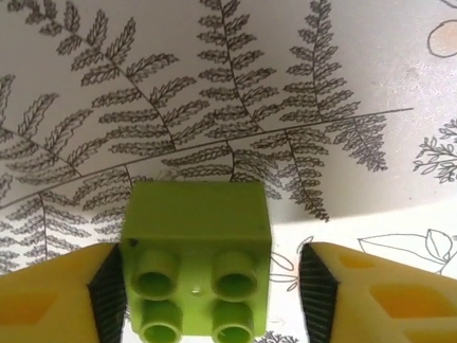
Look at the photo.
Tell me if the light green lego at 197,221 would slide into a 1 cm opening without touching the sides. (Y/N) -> N.
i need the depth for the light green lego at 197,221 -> 3 in.
